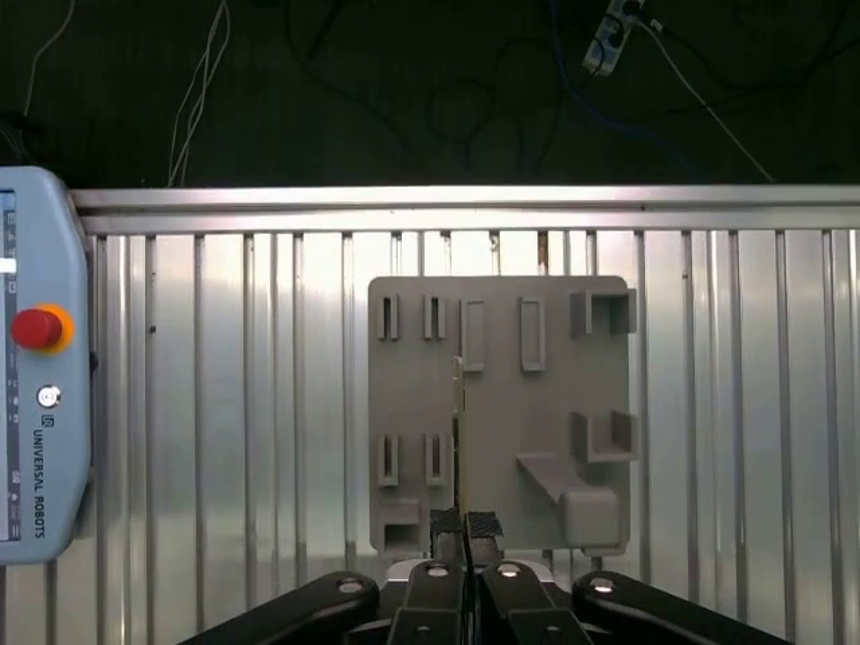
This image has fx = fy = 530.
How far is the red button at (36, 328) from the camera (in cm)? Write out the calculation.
Actual span ≈ 2.8 cm
Edge pixels: (36, 309), (36, 348)
Apparent span = 348 - 309 = 39 px
Depth = focal length · actual span / apparent span = 530 · 2.8 / 39 = 38.1 cm
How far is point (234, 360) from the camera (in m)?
0.427
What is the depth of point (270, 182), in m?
1.268
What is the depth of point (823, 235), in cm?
44.0
